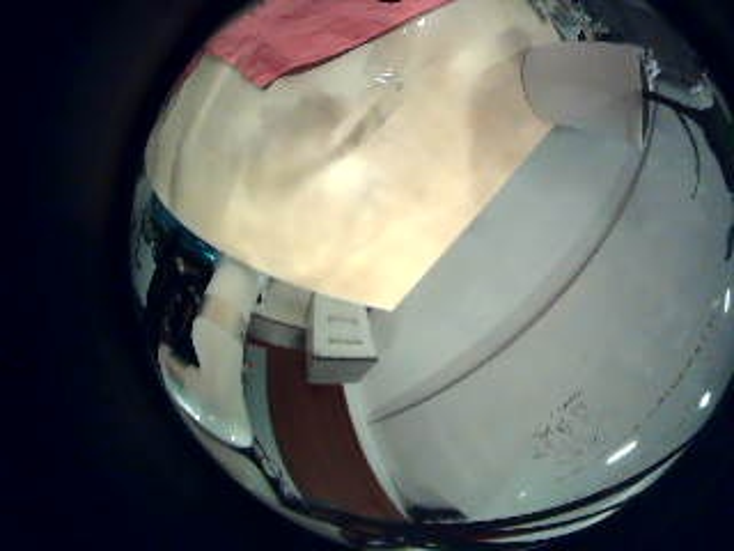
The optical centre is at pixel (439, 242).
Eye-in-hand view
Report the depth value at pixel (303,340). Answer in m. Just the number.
1.217

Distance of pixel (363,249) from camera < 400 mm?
yes

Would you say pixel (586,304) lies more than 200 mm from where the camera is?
yes

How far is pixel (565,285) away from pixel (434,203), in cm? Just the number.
58.3

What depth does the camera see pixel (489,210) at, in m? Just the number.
0.872

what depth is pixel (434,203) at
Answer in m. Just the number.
0.291

